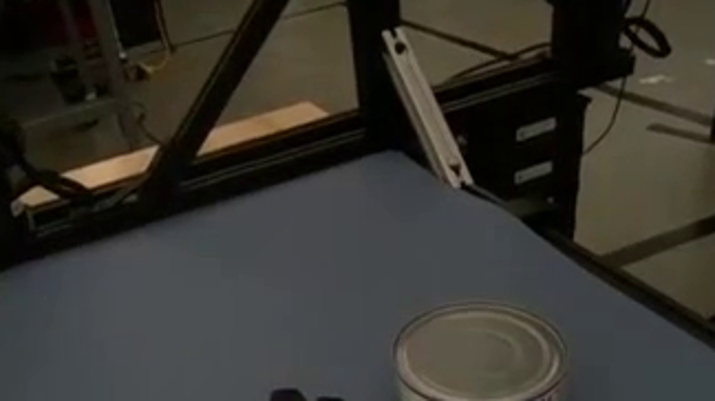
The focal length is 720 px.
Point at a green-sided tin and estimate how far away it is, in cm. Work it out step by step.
Pixel: (479, 351)
Opposite edges: (398, 376), (563, 376)
Span in the image = 563 - 398 = 165 px
Actual span ≈ 7.7 cm
Distance = focal length × actual span / span in the image = 720 × 7.7 / 165 = 33.6 cm
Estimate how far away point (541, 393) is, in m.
0.329
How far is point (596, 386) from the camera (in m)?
0.371
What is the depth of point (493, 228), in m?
0.519
